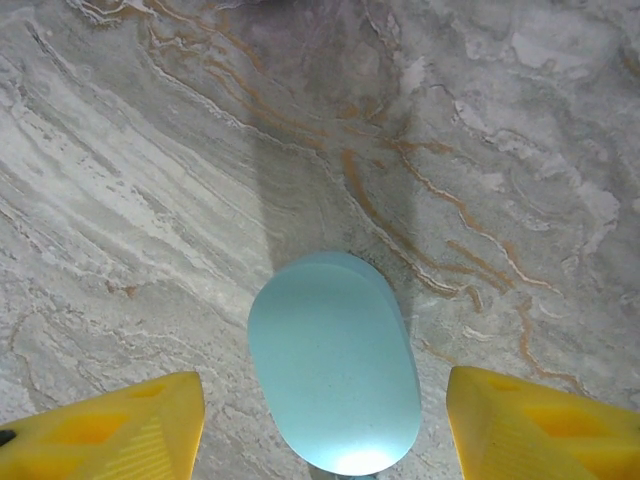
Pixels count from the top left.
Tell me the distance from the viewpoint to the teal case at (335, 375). 3.2 in
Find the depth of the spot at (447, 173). 4.3 in
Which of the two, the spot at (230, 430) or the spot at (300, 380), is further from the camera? the spot at (230, 430)
